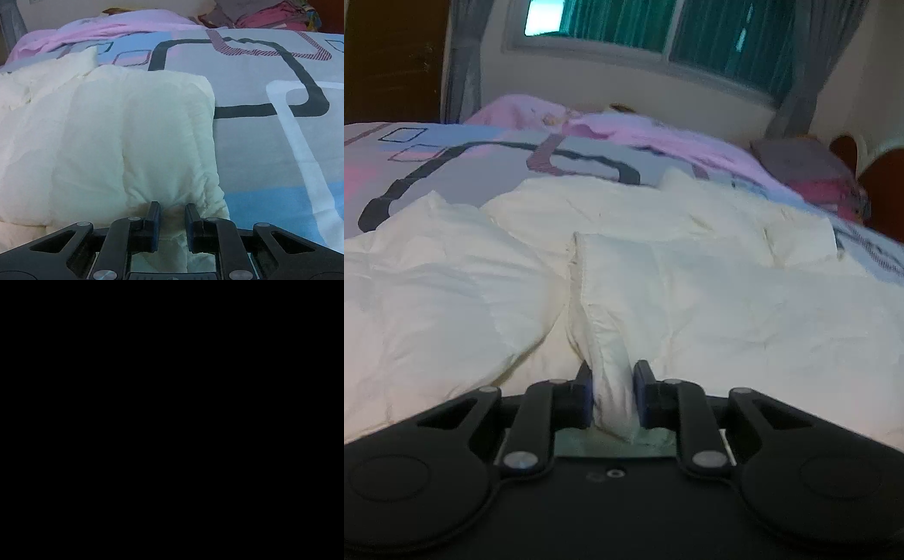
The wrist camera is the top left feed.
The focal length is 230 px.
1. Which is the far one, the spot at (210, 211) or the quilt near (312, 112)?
The quilt near (312, 112).
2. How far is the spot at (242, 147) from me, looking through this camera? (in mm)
211 millimetres.
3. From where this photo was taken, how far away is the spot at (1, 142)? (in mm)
182 millimetres.
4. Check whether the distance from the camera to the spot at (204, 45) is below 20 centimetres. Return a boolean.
False
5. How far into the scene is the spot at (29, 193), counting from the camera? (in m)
0.153 metres.
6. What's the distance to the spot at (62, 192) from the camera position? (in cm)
15.1 centimetres.
